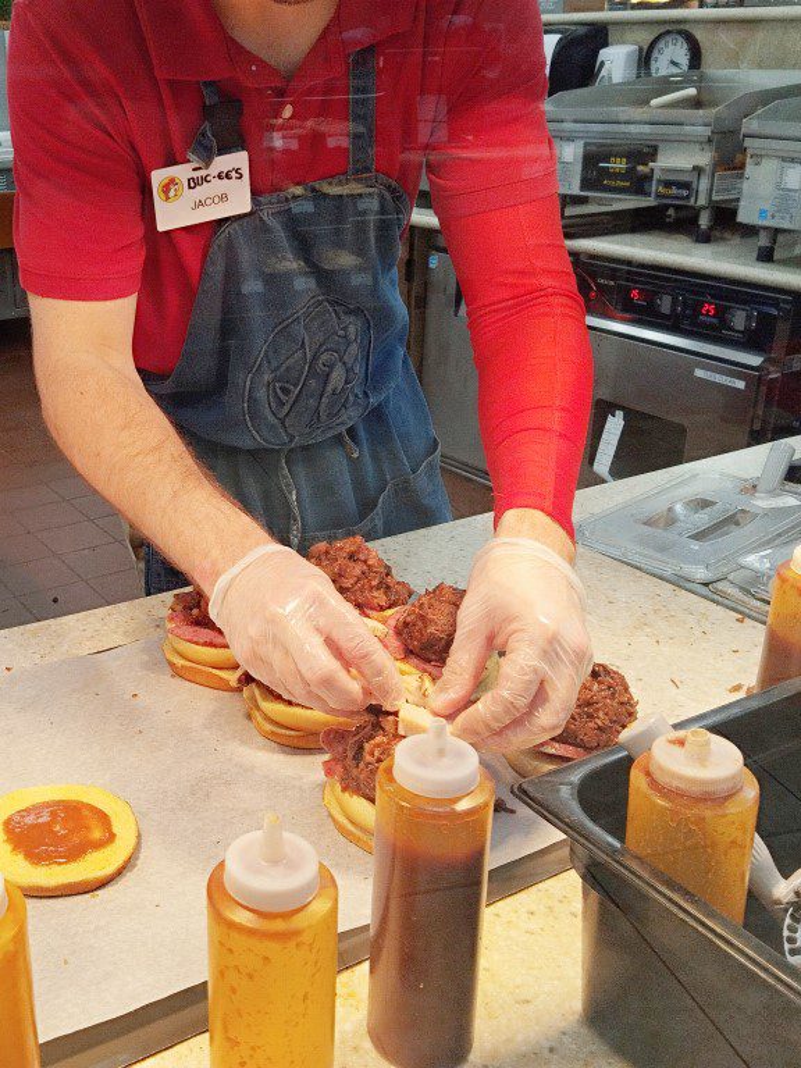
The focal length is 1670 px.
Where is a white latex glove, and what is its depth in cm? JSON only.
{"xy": [530, 641], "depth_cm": 118.6}
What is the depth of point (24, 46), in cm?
126.7
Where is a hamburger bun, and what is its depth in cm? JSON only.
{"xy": [288, 719], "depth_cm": 131.2}
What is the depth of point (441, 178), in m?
1.46
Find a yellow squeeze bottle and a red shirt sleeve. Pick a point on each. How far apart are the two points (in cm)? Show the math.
Yellow squeeze bottle: at (271, 954), depth: about 91.3 cm
Red shirt sleeve: at (527, 352), depth: about 141.7 cm
Difference in the image plane: about 42.3 cm
Depth difference = 141.7 - 91.3 = 50.4 cm
Total distance = sqrt(difference in the image plane^2 + depth difference^2) = sqrt(42.3^2 + 50.4^2) = 65.8 cm
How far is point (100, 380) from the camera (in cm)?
130.7
